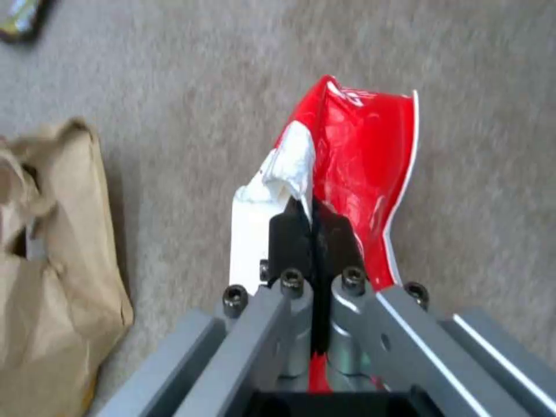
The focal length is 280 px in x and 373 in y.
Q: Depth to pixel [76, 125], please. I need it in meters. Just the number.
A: 0.221
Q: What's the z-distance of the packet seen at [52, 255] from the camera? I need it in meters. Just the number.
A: 0.207
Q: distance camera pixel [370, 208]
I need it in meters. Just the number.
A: 0.142
